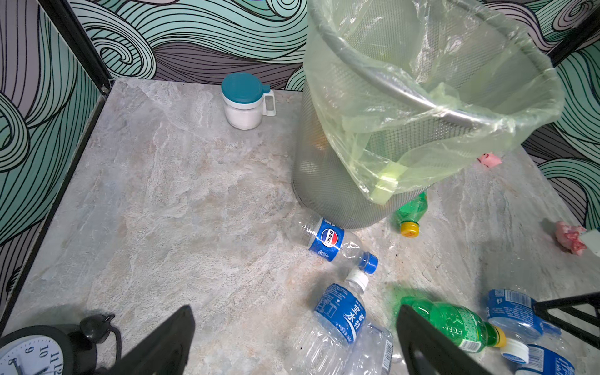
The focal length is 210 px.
Horizontal move in the image needed to bring the teal lid at column 242, row 87 to the black alarm clock at column 72, row 354: left.
the on-screen vertical direction for getting the teal lid at column 242, row 87 to the black alarm clock at column 72, row 354 is down
Pushing the black alarm clock at column 72, row 354 to the teal lid at column 242, row 87 moves it, in depth from the camera, farther
